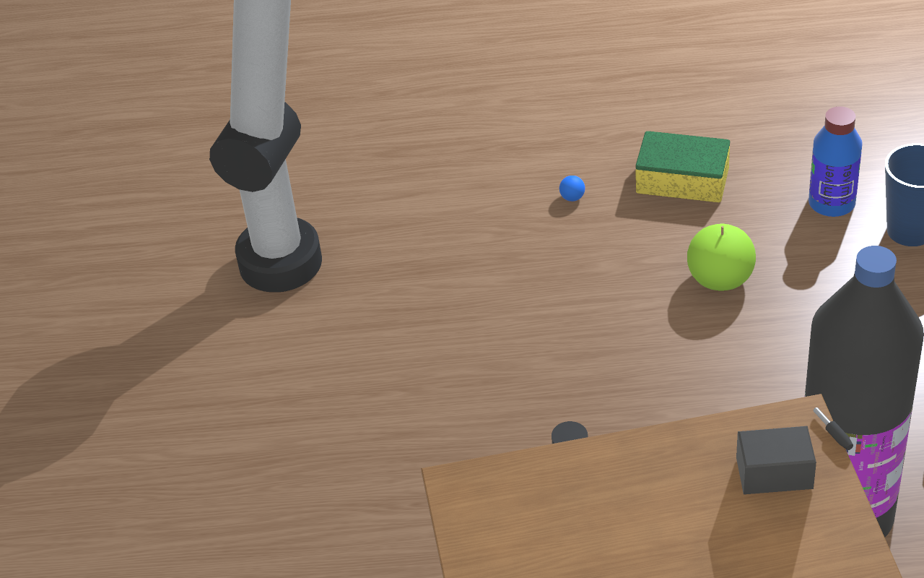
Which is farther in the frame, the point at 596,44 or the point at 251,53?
the point at 596,44

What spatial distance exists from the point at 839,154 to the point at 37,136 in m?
0.914

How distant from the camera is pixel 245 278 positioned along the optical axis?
180.9cm

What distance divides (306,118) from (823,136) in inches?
23.53

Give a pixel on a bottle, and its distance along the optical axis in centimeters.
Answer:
(835,164), 177.3 centimeters

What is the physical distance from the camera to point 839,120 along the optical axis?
175.4 centimetres

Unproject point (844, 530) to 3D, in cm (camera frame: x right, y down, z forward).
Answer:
(25.4, 16.0, 115.5)

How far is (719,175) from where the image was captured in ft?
5.980

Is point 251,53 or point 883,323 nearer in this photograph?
point 883,323

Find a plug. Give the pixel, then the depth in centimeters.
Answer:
[835,430], 120.6 centimeters

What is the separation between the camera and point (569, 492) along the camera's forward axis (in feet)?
3.923

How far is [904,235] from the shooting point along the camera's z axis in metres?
1.773

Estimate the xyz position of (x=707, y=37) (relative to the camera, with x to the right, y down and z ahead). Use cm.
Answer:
(29.1, -29.8, 205.8)

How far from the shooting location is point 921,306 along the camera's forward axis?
5.648 ft

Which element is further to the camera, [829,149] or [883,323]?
[829,149]

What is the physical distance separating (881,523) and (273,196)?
0.666 meters

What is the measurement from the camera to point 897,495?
1.506 metres

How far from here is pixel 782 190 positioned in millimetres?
1858

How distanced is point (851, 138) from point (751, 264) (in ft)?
0.560
